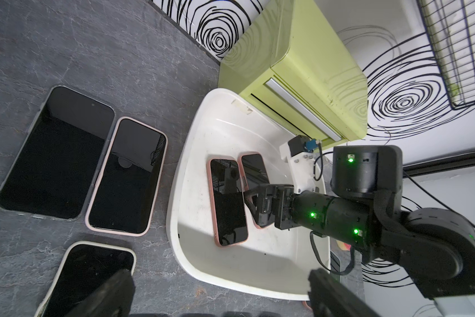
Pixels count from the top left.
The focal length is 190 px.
**if the hand moves 0.6 m straight ahead, does it still fall short of the pink-cased phone at (218, 157)**
No

